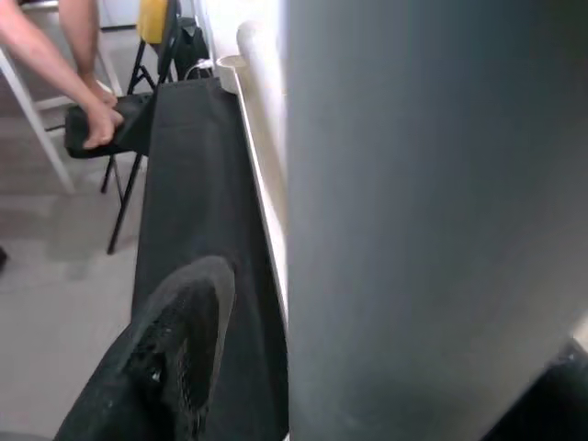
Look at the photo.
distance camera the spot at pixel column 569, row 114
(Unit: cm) 4.3 cm.
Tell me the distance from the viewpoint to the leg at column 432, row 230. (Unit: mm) 57 mm.
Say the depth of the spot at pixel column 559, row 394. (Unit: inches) 2.4 in.
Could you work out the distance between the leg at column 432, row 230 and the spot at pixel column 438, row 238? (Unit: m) 0.002 m.
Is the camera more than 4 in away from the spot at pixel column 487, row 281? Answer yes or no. No.
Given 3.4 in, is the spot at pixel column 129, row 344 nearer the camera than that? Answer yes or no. Yes.
